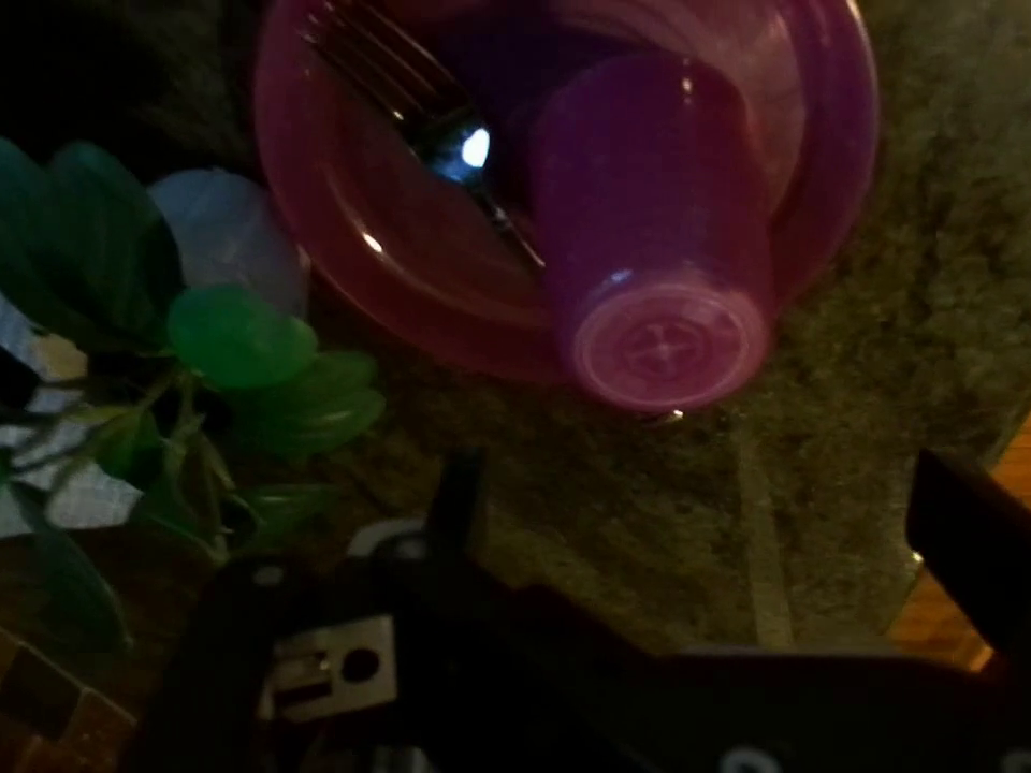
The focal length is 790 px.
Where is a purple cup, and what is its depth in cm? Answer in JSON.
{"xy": [655, 205], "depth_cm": 19.4}
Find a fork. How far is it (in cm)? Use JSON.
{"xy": [450, 134], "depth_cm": 24.1}
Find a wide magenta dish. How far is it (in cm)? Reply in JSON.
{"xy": [434, 291], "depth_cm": 29.5}
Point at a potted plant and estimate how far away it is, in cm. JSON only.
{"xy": [241, 333], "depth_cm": 19.1}
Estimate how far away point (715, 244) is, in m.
0.189
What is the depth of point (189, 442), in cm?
21.9
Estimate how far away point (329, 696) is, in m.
0.113
